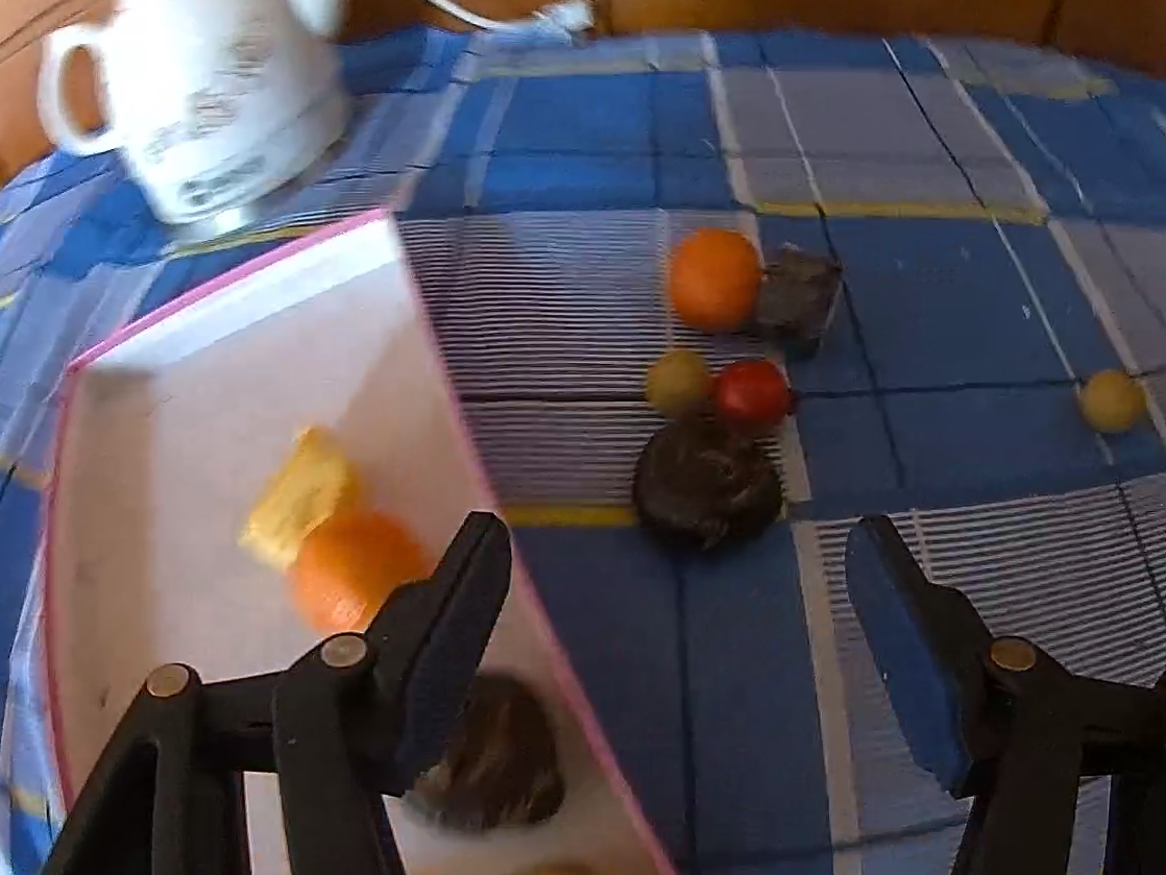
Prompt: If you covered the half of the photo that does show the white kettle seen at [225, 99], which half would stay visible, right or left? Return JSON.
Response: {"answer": "right"}

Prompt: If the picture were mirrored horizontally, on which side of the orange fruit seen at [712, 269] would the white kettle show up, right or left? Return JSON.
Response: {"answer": "right"}

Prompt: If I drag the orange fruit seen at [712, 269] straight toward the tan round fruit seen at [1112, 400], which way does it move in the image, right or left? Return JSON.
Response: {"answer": "right"}

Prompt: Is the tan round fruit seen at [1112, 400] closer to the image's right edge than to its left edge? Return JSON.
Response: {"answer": "yes"}

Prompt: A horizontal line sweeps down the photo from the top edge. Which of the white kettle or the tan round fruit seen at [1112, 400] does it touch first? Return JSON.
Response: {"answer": "the white kettle"}

